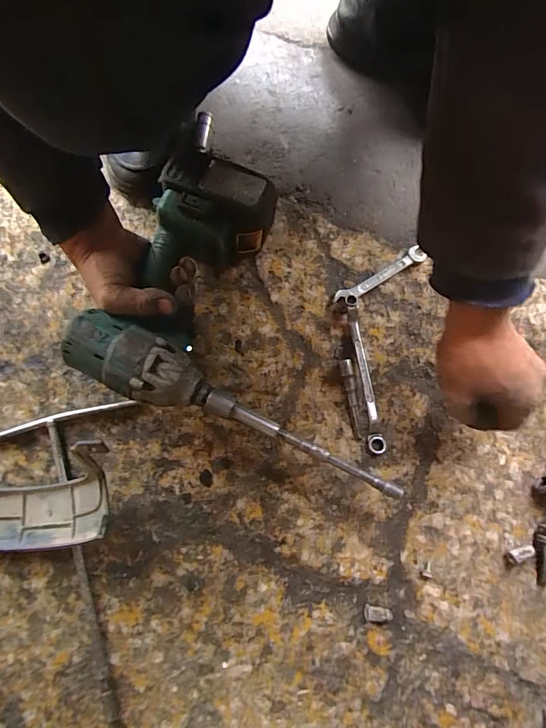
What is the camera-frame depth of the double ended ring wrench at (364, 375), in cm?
43.1
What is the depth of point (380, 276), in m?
0.454
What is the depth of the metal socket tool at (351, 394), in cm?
42.7
